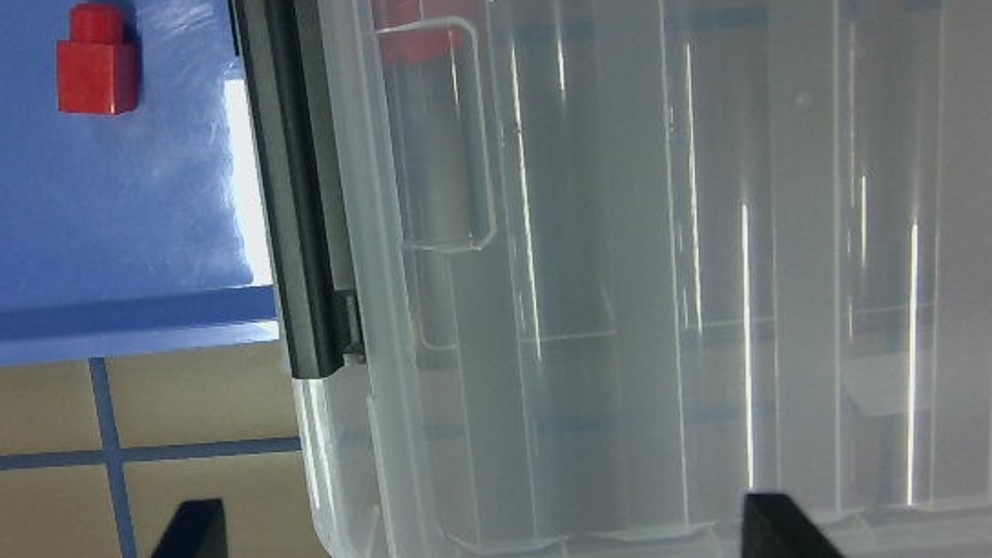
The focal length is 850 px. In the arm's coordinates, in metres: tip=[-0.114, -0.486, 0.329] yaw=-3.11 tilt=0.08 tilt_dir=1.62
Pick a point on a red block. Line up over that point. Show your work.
Red block: pixel (93, 61)
Going straight down, the gripper lands at: (437, 201)
Gap right in the image ≈ -0.180 m
Gap up in the image ≈ 0.085 m
Image right, in the arm's axes = (cos(yaw), sin(yaw)) = (cos(-3.11), sin(-3.11)) = (-1.000, -0.032)
Image up, in the arm's axes = (-sin(yaw), cos(yaw)) = (0.032, -1.000)
Move = gap right · image right + gap up · image up = -0.180 · (-1.000, -0.032) + 0.085 · (0.032, -1.000) = (0.183, -0.079) m
Goal = tip + move = (-0.114, -0.486) + (0.183, -0.079) = (0.069, -0.565) m
Distance to move = √(0.183² + (-0.079)²) = 0.199 m
Lined up already (within 0.02 m)? 0.199 ≥ 0.02, so no
